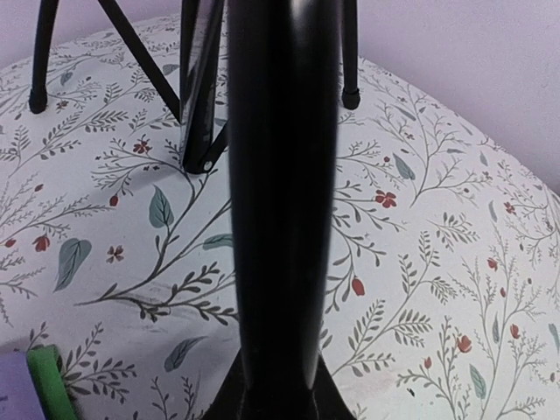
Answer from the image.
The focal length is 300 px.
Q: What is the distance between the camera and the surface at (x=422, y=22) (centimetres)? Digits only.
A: 35.4
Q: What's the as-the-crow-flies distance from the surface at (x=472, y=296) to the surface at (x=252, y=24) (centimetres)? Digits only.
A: 20.8
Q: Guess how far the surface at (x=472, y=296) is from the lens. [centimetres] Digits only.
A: 16.7
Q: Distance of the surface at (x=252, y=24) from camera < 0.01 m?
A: no
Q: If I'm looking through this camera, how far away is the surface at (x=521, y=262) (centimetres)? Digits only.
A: 19.7
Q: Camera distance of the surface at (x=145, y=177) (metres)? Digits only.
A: 0.180
